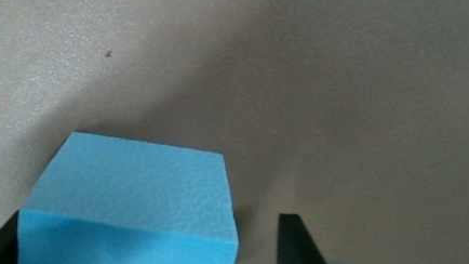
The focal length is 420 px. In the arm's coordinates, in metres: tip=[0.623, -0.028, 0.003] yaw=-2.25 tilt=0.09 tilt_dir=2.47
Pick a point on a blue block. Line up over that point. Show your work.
Blue block: at (128, 243)
Spot straight below the gripper: (159, 233)
Offset right in the image ≈ -0.004 m
Offset up in the image ≈ 0.030 m, ignoring height (the point only appears below the landing spot because of the viewpoint)
Image right, in the arm's axes = (cos(yaw), sin(yaw)) = (cos(-2.25), sin(-2.25)) = (-0.628, -0.778)
Image up, in the arm's axes = (-sin(yaw), cos(yaw)) = (0.778, -0.628)
Move = offset right × image right + offset up × image up = -0.004 × (-0.628, -0.778) + 0.030 × (0.778, -0.628) = (0.026, -0.016) m
New position = tip + move = (0.623, -0.028) + (0.026, -0.016) = (0.649, -0.044) m
Length of the move = √(0.026² + (-0.016)²) = 0.031 m
Lined up before moving (within 0.02 m)? 0.031 ≥ 0.02, so no
